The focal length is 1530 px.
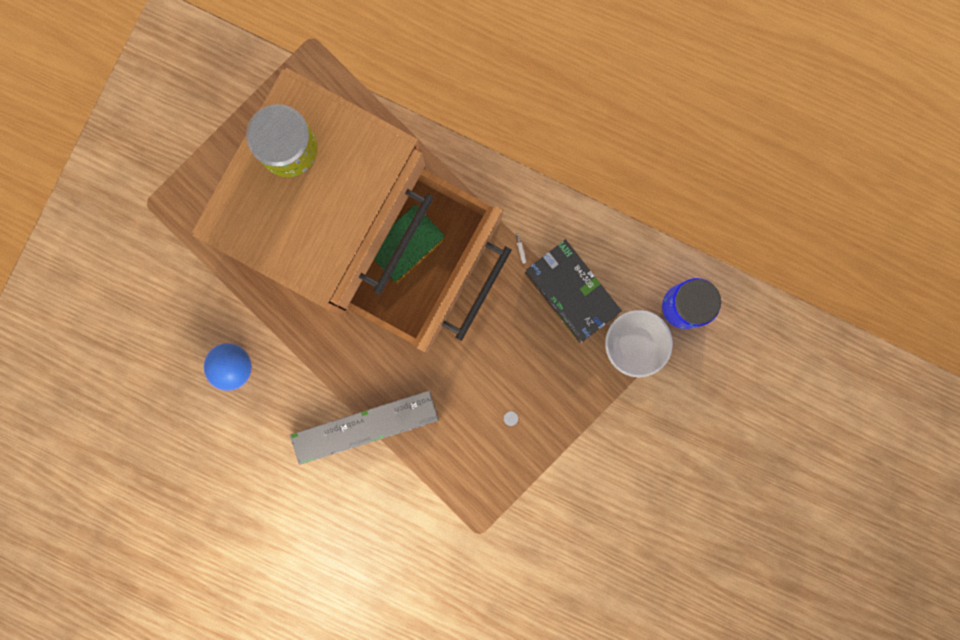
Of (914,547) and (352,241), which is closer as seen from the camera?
(352,241)

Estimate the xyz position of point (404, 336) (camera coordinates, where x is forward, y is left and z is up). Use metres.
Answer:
(2.076, 0.102, -0.022)

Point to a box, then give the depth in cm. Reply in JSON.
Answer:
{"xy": [364, 427], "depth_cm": 213.9}

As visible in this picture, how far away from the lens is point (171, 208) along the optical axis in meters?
2.188

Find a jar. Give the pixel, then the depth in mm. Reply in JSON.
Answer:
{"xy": [691, 303], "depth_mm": 2039}

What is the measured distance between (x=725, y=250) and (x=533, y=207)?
2.474ft

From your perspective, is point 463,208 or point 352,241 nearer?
point 352,241

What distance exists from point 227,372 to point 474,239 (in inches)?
15.26

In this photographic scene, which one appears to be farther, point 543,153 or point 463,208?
point 543,153

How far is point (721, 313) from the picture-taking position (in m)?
2.183

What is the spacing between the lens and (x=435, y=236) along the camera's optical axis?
2.136 m

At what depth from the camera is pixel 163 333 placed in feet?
7.158

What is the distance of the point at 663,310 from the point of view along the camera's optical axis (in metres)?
2.167

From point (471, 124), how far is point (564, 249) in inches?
31.18

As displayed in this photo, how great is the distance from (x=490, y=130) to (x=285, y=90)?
0.962m

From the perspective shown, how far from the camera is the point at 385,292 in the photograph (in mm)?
2173

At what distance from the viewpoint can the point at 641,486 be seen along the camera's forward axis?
217.5 cm

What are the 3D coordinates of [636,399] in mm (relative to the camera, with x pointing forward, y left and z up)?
(2179, -222, -113)

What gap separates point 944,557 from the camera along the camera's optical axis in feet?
7.124
